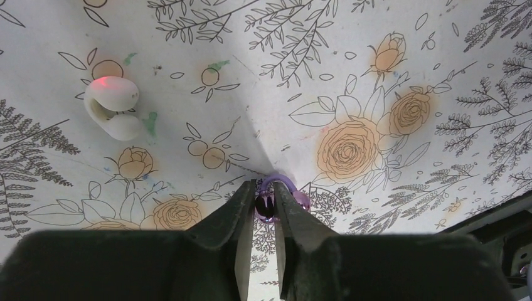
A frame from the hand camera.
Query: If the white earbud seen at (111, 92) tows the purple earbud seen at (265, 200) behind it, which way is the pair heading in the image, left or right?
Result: left
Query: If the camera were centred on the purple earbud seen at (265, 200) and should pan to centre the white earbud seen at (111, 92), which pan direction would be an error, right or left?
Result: right
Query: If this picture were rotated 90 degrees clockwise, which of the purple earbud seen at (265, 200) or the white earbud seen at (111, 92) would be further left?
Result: the purple earbud
